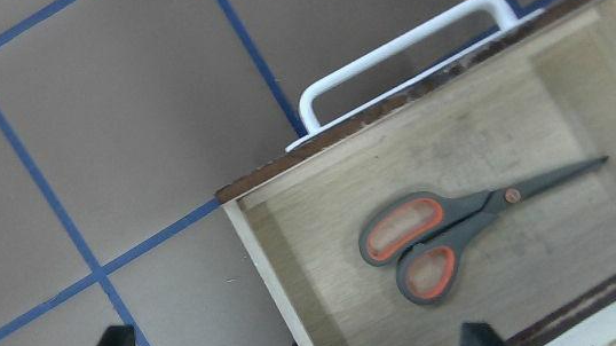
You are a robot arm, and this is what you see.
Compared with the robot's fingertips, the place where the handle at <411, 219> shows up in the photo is higher.
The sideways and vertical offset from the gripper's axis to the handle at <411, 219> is 9.8 cm right and 3.8 cm down.
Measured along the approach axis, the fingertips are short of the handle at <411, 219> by 24.1 cm.
